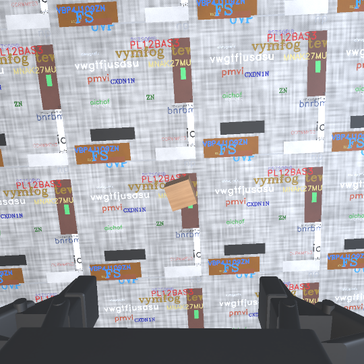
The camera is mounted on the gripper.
[request] Estimate the camera's range to pixel (148, 203). Measure in m. Return JSON.
[reply] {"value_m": 0.459}
[request] Range to pixel (238, 233)? Measure in m. Return JSON.
[reply] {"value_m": 0.463}
[request] Please report the distance between the lens and the block located at (181, 193). Measure in m. Return JSON.
[reply] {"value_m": 0.417}
[request] Tell me the distance from the viewpoint to pixel (192, 194). Measure in m. Return JSON.
[reply] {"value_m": 0.417}
[request] Please tell me the depth of pixel (325, 106) as seen from the camera. Measure in m. Return JSON.
[reply] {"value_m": 0.421}
[request] Can you tell how far pixel (64, 255) is from the camera? Measure in m. Return JSON.
[reply] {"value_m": 0.480}
[request] Tell me how far into the scene pixel (354, 179) sits, measured from the camera. Measure in m. Return JSON.
[reply] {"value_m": 0.440}
[request] i need the depth for pixel (342, 15)
Measure in m. Return JSON.
[reply] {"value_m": 0.398}
